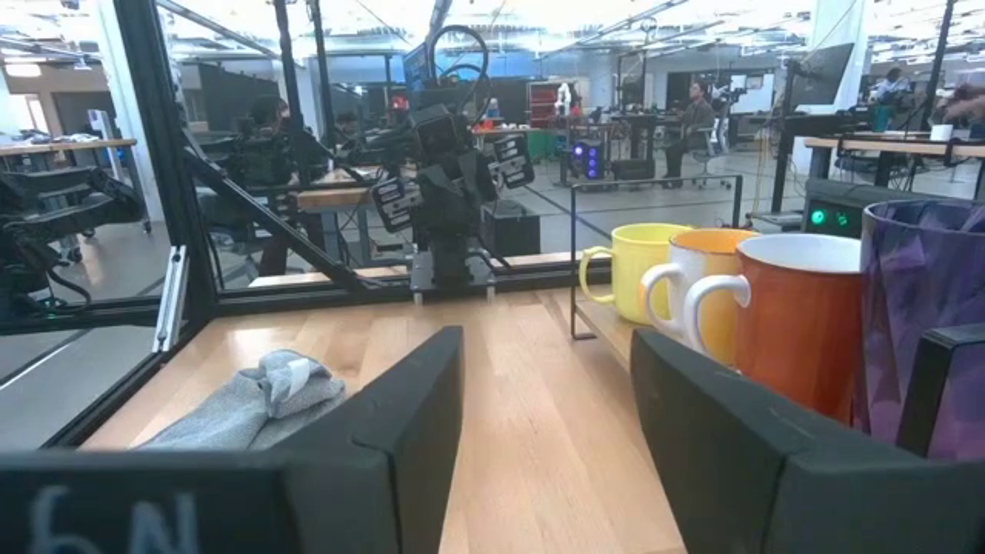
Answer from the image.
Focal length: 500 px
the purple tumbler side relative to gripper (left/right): right
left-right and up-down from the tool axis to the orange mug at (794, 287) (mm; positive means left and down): -175, 55
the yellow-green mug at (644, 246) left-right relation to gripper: right
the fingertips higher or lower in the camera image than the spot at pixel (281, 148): lower
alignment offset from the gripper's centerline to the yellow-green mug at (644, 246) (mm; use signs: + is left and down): -136, 83
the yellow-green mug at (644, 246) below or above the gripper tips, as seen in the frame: above
